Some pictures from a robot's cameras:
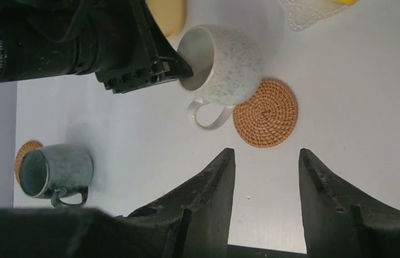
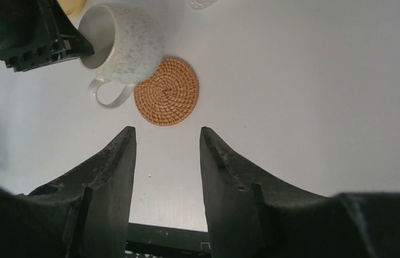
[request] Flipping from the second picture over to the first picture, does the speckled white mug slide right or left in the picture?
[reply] right
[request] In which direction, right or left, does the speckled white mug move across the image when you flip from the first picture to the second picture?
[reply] left
